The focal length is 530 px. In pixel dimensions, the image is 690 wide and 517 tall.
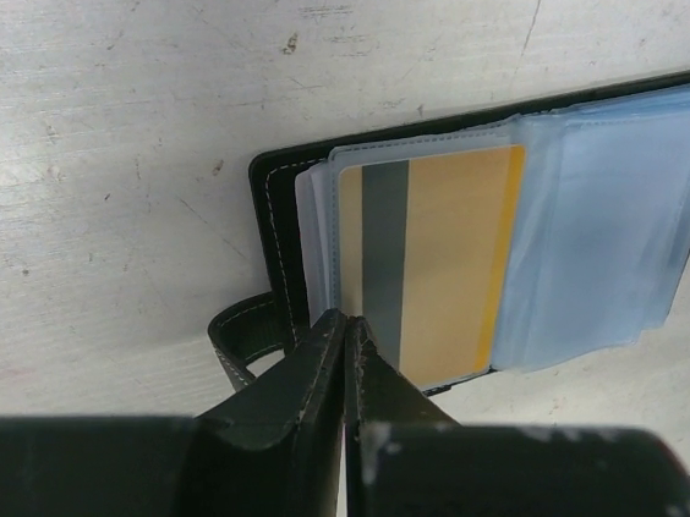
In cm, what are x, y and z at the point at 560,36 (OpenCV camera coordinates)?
(5.9, -6.1, 14.2)

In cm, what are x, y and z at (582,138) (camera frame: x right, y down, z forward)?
(6.9, -3.5, 15.0)

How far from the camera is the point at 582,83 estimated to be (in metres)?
0.15

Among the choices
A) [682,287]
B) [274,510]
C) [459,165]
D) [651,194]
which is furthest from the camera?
[682,287]

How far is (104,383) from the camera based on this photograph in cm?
15.3

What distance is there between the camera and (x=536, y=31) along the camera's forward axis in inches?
5.49

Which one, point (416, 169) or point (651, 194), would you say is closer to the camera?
point (416, 169)

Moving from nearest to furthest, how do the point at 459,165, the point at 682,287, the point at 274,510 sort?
the point at 274,510
the point at 459,165
the point at 682,287

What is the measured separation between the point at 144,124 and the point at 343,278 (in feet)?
0.21

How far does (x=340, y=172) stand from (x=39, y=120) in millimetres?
67

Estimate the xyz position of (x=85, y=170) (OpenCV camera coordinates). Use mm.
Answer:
(-59, -20, 122)

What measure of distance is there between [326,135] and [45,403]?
0.355ft

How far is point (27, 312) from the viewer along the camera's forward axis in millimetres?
135

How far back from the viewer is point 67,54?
4.32 inches

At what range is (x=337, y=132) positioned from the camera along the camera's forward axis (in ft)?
0.45

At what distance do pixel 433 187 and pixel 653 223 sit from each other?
0.09 metres

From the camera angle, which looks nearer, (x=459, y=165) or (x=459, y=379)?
(x=459, y=165)

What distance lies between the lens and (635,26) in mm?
148

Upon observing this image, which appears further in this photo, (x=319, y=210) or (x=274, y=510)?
(x=319, y=210)

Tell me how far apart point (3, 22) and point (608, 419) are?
280mm

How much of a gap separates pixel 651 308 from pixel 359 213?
0.429 feet

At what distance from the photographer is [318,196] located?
0.445ft

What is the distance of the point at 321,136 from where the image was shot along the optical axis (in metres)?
0.14
